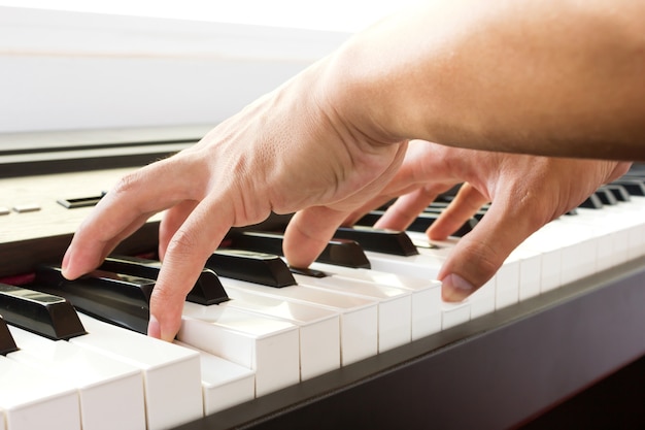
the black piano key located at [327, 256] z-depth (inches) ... 18.7
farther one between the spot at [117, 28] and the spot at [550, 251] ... spot at [117, 28]
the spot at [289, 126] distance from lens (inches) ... 14.9
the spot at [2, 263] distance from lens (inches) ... 16.8
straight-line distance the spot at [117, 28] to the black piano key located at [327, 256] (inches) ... 8.8
